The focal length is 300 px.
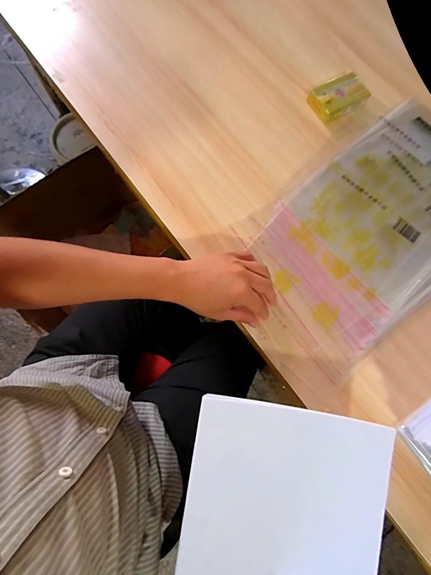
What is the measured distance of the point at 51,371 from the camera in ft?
1.742

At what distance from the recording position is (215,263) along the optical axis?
1.220 feet

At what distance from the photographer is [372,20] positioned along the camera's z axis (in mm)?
675

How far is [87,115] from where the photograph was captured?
0.481m

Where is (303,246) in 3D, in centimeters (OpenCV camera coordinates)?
(13.2, -6.1, 44.8)

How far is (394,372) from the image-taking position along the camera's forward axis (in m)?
0.414

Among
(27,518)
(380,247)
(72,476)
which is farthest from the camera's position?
(380,247)

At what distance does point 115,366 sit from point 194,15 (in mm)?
685

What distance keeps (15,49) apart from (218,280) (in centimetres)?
176.4

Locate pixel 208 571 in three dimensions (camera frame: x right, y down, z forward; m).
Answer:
(-0.007, 0.301, 0.316)

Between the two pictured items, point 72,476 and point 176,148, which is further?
point 176,148

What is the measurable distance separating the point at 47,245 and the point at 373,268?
0.438 m

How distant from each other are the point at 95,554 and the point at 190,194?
1.423 ft

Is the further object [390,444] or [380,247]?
[380,247]

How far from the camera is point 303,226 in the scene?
0.455 meters

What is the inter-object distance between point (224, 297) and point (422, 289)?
0.308 m

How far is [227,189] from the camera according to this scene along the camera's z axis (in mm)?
472

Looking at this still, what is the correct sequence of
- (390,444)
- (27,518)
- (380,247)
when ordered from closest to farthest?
(27,518) → (390,444) → (380,247)

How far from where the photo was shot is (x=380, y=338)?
1.394 feet

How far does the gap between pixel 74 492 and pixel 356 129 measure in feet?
2.079

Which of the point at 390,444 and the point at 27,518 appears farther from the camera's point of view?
the point at 390,444

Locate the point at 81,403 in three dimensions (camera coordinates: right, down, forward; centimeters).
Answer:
(-17.2, 14.8, 38.4)

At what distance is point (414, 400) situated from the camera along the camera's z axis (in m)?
0.403
